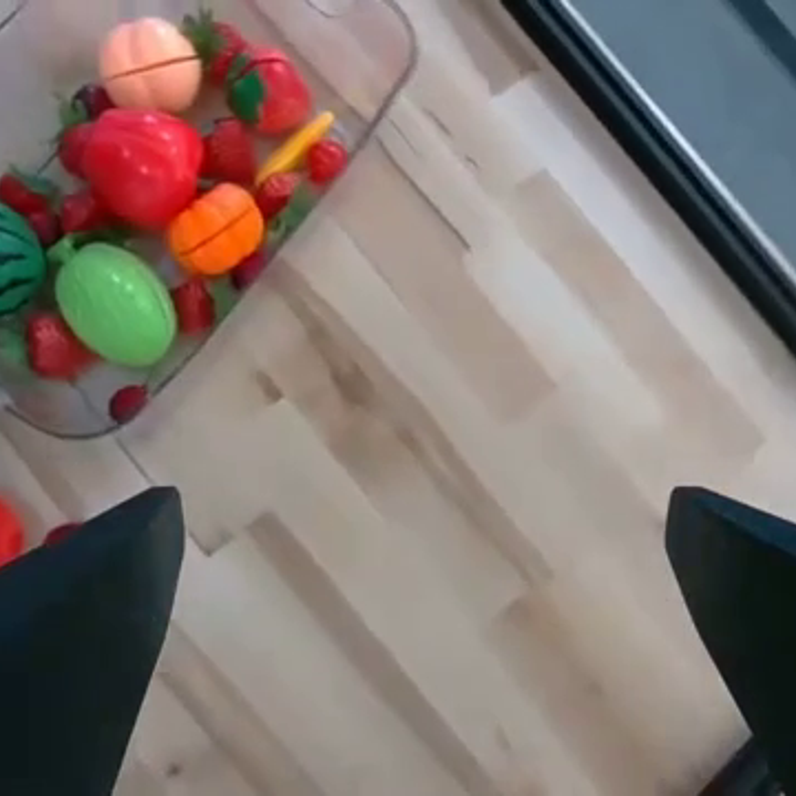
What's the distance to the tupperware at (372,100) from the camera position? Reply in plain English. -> Roughly 45 centimeters from the viewpoint.
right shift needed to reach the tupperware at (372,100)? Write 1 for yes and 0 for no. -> 0
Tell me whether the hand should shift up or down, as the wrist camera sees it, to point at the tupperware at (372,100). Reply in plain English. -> Shift up.
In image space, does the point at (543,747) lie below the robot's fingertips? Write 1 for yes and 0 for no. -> 1.
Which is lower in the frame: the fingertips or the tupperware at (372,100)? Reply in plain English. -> The fingertips are lower in the frame.
